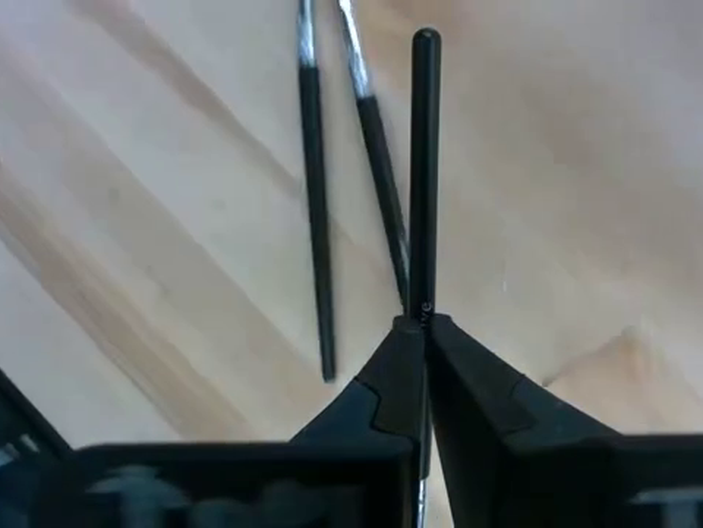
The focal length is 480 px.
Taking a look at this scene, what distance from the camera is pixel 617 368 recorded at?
0.431 feet

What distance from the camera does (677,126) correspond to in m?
0.111

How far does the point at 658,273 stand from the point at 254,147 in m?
0.127

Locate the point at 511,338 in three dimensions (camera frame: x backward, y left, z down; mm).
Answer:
(-141, -49, 22)

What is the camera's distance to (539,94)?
121mm

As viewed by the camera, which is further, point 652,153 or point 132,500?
point 652,153

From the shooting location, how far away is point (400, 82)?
13.4cm

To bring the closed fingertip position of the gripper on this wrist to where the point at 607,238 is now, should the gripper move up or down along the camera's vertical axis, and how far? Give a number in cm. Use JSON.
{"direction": "up", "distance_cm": 2.5}

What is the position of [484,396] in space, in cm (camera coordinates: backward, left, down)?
(-6.8, -1.9, 1.9)

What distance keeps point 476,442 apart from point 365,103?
103 millimetres

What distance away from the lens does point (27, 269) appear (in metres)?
0.218

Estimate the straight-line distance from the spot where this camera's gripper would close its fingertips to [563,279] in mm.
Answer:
49

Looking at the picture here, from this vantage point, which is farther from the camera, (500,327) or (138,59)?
(138,59)

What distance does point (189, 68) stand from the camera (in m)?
0.160

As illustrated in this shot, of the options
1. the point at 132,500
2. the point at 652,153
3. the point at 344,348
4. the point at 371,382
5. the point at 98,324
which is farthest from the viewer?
the point at 98,324

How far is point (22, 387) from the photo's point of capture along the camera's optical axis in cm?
24.3

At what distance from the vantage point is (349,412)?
0.063 m

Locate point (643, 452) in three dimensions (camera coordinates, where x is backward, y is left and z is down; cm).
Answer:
(-3.3, -2.1, 1.4)

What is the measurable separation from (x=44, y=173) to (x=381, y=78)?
0.482 ft

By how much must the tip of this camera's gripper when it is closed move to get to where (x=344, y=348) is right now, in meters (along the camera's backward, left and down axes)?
(-0.057, 0.021, 0.011)

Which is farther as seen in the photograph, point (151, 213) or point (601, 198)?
point (151, 213)

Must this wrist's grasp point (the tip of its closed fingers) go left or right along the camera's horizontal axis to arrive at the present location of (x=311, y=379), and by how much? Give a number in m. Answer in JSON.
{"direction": "left", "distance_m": 0.033}

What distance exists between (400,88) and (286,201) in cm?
5.2

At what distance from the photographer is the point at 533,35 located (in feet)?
0.387

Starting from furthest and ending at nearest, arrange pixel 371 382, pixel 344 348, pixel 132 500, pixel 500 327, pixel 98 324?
pixel 98 324 → pixel 344 348 → pixel 500 327 → pixel 371 382 → pixel 132 500

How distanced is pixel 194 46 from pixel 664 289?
0.160 m

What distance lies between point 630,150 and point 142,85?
0.156 metres
